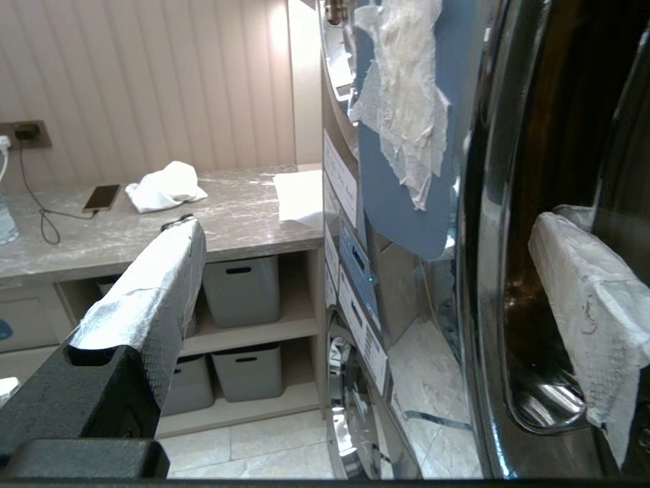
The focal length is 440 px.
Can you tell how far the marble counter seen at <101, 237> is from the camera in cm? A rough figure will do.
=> 126 cm
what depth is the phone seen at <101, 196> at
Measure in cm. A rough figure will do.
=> 145 cm
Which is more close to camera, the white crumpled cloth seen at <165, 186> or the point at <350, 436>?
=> The point at <350, 436>
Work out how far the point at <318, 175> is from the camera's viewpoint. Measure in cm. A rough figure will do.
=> 154 cm
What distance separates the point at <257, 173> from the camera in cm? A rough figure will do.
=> 156 cm
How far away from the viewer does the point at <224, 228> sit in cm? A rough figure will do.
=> 129 cm
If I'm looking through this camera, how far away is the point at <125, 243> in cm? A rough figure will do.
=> 123 cm
